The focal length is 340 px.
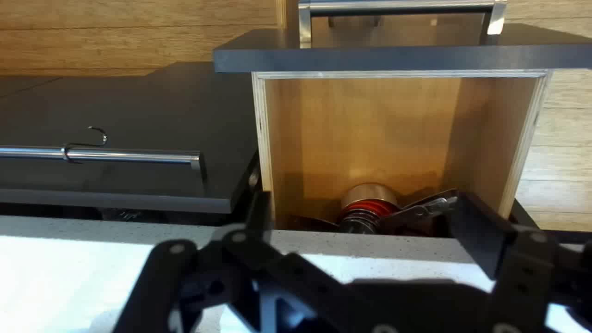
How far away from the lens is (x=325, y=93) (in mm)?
412

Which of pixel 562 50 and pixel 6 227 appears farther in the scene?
pixel 6 227

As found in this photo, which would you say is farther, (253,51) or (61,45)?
(61,45)

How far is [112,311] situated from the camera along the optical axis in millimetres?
411

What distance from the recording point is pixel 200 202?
365 millimetres

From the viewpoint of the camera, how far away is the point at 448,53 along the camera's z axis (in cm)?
26.3

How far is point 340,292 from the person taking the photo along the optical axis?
0.269 feet

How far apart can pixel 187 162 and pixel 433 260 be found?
27.7 cm

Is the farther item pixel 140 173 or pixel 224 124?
pixel 224 124

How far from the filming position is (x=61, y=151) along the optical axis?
1.307 feet

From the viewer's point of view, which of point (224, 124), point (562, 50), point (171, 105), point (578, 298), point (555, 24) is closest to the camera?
point (578, 298)

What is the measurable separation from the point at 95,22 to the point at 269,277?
1.374 m

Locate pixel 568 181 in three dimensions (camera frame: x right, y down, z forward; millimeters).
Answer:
(866, 45, 1087)

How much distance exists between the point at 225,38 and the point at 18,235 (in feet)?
3.036

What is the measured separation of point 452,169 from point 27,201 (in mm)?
512

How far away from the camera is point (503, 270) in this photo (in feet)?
0.302

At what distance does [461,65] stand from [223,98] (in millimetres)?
543

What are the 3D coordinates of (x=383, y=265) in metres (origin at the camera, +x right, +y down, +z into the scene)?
(0.082, 0.093, 0.323)

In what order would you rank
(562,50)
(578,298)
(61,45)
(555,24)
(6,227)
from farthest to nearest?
(61,45) > (555,24) > (6,227) > (562,50) > (578,298)

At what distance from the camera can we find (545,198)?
112.4cm

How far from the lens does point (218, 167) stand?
426 millimetres

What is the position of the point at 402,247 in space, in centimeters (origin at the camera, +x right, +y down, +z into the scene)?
(10.3, 7.9, 33.3)

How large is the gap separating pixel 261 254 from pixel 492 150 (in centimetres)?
35.4
